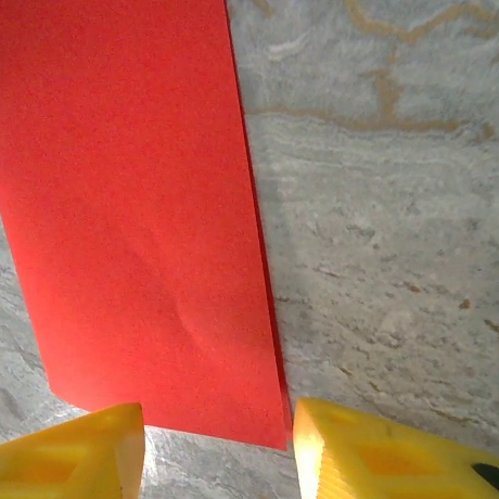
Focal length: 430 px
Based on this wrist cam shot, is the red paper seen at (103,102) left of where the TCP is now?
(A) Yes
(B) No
A
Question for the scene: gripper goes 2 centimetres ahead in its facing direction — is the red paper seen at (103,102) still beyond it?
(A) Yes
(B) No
A
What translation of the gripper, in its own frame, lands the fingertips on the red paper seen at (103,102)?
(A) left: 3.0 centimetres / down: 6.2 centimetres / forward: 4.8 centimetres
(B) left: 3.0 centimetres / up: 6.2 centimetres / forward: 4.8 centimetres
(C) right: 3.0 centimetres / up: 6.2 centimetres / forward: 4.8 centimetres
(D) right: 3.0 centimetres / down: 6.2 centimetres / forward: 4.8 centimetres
B
